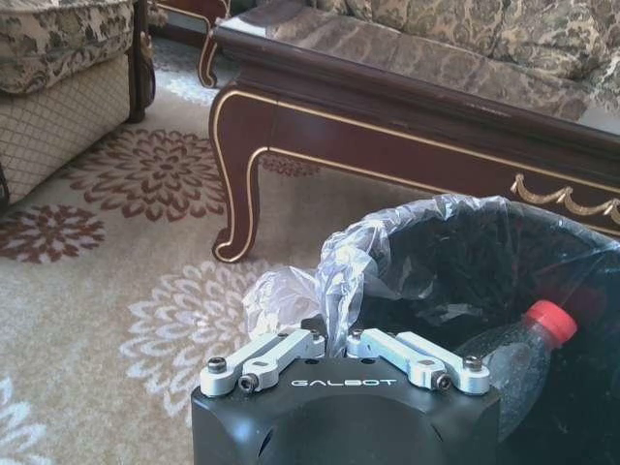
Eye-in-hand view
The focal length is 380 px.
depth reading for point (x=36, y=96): 0.785 m.
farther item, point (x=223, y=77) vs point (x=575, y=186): Point (x=223, y=77).
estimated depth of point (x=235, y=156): 0.733 m.
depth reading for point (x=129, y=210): 0.951 m.
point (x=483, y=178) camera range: 0.733 m.
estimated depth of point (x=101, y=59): 0.938 m.
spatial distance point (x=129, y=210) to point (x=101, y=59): 0.381 m.
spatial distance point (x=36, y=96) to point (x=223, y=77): 1.245 m.
